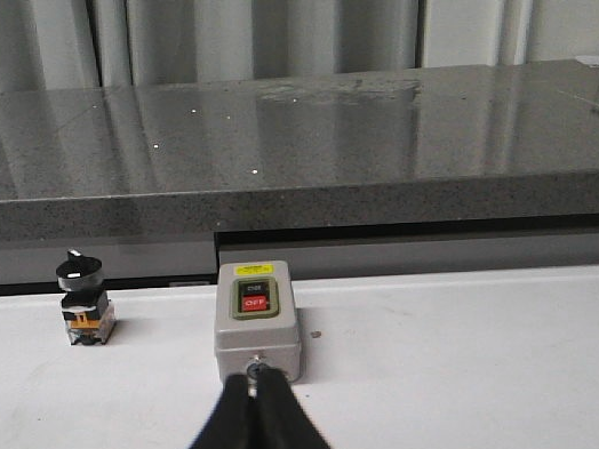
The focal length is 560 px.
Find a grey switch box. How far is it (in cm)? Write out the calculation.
Pixel: (255, 325)
Endpoints: (215, 323), (296, 320)
Size in pixels = √((296 - 215)² + (323 - 320)²) = 81 px
True size ≈ 5.5 cm
Depth = focal length · true size / size in pixels = 560 · 5.5 / 81 = 38.0 cm
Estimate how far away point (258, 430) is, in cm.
8.9
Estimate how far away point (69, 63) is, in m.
1.022
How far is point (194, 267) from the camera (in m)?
0.540
